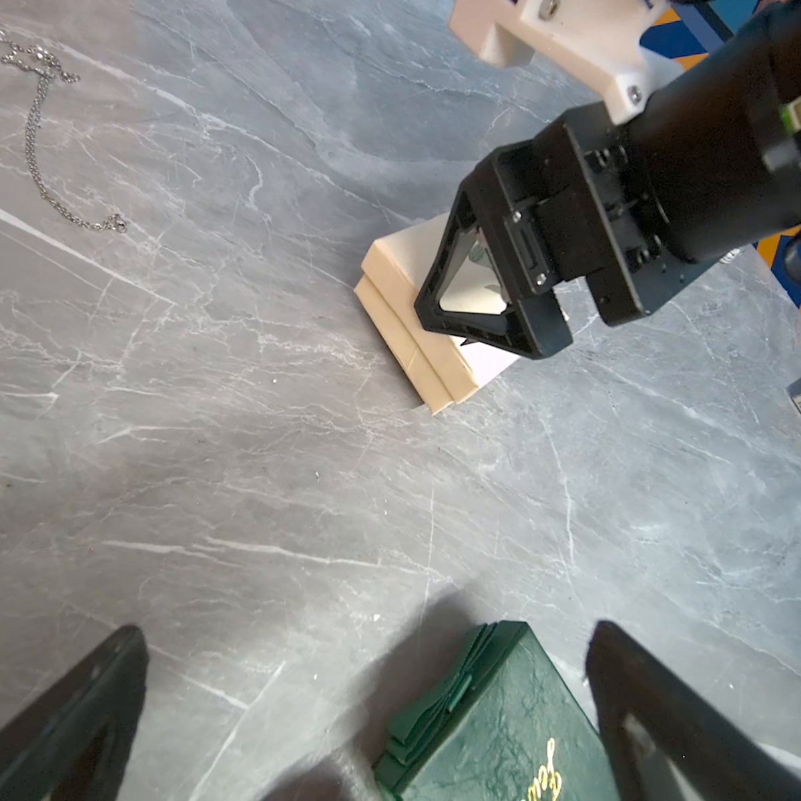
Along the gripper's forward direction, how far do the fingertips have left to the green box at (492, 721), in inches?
Estimated 1.7 inches.
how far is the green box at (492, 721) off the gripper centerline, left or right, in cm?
Roughly 4.9 centimeters right for the green box at (492, 721).
